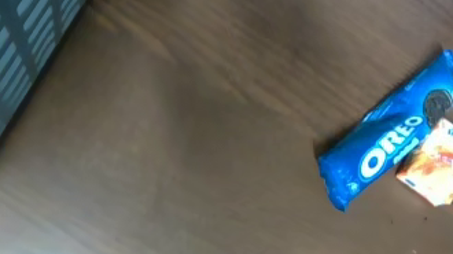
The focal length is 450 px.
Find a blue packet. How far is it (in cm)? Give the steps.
Pixel: (394, 127)
Edge pixels: (375, 108), (411, 150)
Apparent span = √((411 − 375)² + (150 − 108)²) = 55 px
Real span ≈ 5.3 cm
Depth = focal length × real span / apparent span = 450 × 5.3 / 55 = 43.4 cm
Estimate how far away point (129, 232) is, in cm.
38.0
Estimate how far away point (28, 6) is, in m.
0.239
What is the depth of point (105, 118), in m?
0.387
